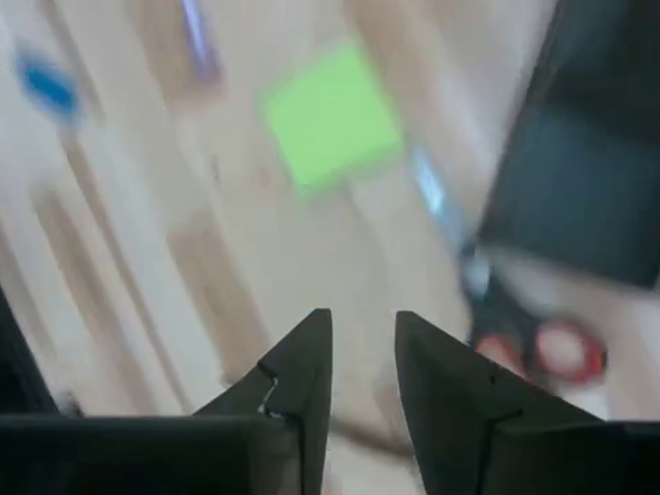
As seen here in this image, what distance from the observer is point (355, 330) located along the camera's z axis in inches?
11.65

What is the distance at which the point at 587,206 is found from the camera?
0.267 m

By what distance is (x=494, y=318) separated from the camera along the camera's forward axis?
0.282 meters

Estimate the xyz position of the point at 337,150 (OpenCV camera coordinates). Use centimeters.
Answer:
(0.5, -6.2, 28.5)

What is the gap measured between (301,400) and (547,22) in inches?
11.33

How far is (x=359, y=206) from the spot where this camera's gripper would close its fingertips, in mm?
186

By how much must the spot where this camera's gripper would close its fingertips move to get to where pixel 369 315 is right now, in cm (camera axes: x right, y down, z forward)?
(1.7, 2.6, 18.5)

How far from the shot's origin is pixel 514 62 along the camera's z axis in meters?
0.269

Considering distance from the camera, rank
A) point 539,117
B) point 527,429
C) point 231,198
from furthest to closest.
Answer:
point 231,198 > point 539,117 > point 527,429

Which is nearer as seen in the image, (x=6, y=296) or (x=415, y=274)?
(x=415, y=274)

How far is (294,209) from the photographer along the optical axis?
0.967ft

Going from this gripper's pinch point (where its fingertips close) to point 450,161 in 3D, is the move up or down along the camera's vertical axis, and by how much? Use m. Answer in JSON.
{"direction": "up", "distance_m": 0.072}

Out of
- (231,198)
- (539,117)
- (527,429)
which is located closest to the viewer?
(527,429)

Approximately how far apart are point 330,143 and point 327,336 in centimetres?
21.3

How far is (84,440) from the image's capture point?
35mm

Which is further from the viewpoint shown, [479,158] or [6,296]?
[6,296]

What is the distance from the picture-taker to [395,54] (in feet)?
0.914

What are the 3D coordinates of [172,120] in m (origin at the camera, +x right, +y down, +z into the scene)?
(-0.107, -0.087, 0.302)

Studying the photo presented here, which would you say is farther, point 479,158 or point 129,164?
point 129,164

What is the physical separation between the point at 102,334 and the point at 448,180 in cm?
26.6

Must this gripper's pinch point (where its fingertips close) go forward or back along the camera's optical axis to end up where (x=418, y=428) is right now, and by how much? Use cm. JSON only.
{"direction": "back", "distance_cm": 2.2}

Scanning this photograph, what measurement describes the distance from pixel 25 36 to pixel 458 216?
328mm

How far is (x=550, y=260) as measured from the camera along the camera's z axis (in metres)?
0.273

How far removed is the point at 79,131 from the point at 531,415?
0.342 metres

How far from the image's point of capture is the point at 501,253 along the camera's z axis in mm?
279

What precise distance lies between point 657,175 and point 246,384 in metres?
0.283

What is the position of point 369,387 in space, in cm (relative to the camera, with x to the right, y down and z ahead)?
(2.6, 9.3, 29.8)
